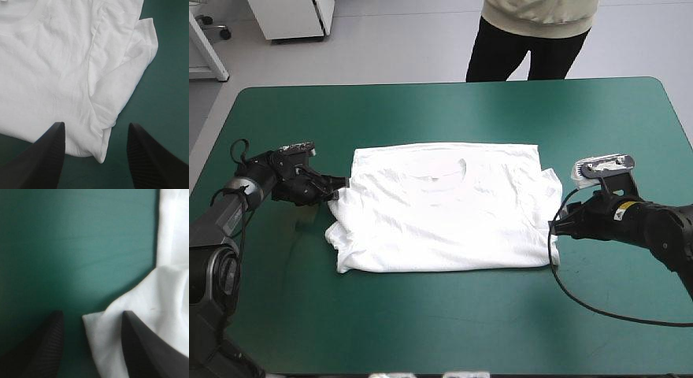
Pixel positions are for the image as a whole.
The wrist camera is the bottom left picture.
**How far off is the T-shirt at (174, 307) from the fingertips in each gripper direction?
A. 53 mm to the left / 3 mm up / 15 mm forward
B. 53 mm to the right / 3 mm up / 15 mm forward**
B

